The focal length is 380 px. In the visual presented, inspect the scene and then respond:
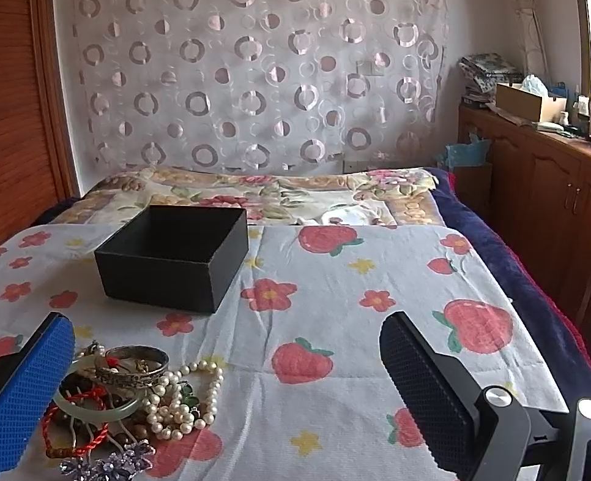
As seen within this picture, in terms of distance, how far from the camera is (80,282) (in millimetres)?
389

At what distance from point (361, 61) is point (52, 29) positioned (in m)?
1.92

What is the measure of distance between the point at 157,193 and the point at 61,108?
1.30 m

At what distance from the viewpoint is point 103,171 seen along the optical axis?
7.290ft

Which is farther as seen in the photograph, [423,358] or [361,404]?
[361,404]

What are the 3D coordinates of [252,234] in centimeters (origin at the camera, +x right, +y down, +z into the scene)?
(-5.6, -0.8, 49.6)

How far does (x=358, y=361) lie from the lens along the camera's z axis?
29.6cm

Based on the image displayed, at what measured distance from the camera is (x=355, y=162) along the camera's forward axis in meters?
2.25

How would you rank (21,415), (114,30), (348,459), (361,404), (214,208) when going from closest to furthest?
1. (21,415)
2. (348,459)
3. (361,404)
4. (214,208)
5. (114,30)

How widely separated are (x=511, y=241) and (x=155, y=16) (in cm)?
228.1

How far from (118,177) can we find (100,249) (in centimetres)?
124.1

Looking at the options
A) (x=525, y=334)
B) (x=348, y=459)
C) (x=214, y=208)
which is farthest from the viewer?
(x=214, y=208)

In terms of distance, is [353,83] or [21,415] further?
[353,83]

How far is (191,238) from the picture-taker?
1.461 ft

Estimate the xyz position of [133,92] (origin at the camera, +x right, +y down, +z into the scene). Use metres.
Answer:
(-0.961, -0.899, 2.008)

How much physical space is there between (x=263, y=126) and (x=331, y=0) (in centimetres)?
85.8

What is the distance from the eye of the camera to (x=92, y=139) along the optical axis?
2.12 m

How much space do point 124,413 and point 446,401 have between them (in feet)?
0.71

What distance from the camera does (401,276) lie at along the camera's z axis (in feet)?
1.33

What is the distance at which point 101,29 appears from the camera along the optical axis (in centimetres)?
180.7

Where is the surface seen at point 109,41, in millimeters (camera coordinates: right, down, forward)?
(-1092, -1204, 1849)

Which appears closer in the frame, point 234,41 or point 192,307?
point 192,307

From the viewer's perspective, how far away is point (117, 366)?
260mm
